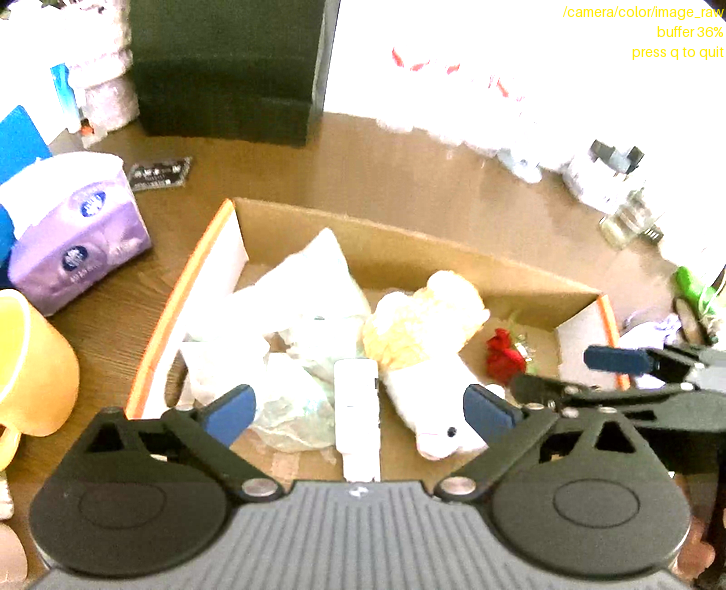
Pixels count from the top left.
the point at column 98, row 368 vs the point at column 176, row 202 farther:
point at column 176, row 202
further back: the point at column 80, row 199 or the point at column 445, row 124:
point at column 445, row 124
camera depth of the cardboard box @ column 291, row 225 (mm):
249
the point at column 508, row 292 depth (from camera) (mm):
275
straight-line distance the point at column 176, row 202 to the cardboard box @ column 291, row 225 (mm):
168
